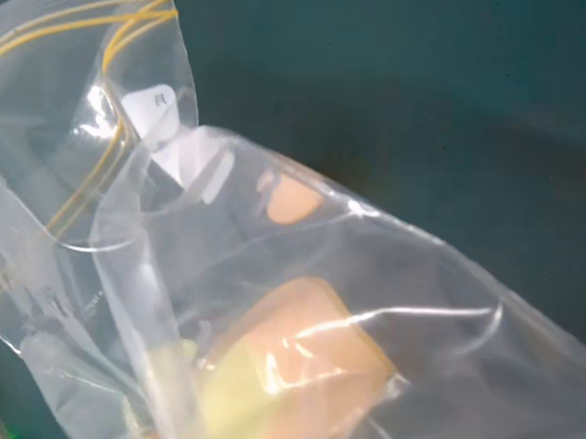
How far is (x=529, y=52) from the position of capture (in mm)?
130

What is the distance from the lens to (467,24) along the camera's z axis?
140 mm

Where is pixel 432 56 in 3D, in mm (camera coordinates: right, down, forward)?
(33, -36, 145)

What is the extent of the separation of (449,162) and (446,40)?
2.8 cm

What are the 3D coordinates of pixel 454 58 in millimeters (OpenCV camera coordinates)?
(37, -35, 141)

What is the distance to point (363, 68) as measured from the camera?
0.520 feet

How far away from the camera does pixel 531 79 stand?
0.128 metres

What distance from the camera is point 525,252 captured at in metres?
0.124

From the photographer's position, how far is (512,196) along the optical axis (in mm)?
127

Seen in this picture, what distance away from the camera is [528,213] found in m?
0.125

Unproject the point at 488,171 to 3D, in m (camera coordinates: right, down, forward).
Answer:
(0.043, -0.009, 0.131)

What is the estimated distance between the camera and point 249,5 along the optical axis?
0.193 meters

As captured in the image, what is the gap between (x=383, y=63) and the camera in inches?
6.05
